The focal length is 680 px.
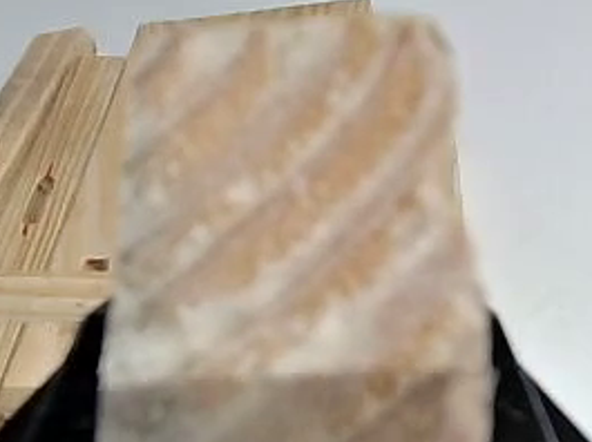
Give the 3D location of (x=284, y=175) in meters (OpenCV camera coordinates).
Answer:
(-0.001, -0.004, 0.066)

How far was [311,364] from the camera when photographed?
0.206 ft

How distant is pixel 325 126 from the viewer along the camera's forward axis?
67mm

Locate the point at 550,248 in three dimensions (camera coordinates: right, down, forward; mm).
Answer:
(105, 12, 279)

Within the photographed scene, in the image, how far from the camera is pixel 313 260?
64 millimetres

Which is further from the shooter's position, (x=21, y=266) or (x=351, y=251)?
(x=21, y=266)

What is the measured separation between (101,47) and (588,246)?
1.056 ft

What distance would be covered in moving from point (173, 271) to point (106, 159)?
302 mm

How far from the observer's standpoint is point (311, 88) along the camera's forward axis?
68 mm

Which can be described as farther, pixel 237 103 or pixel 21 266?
pixel 21 266

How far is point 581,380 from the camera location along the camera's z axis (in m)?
0.246

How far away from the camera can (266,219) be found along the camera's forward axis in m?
0.065

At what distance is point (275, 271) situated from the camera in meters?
0.064

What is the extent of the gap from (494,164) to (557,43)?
0.087 m

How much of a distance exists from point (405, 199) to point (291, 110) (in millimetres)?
14

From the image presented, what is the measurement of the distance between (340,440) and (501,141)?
0.280m

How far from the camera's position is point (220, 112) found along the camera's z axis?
0.224 feet

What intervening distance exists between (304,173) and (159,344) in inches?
0.85

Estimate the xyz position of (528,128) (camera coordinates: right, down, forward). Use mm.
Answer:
(109, -44, 321)

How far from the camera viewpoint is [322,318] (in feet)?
0.208
